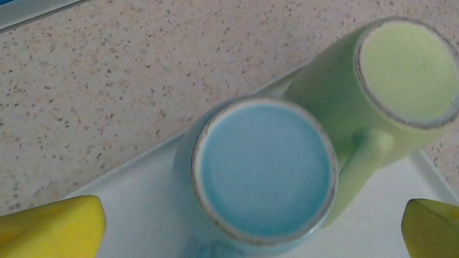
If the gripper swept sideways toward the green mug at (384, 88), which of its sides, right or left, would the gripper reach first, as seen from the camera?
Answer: left
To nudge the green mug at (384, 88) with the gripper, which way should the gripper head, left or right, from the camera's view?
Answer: right
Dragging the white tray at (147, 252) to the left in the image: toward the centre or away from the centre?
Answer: away from the centre
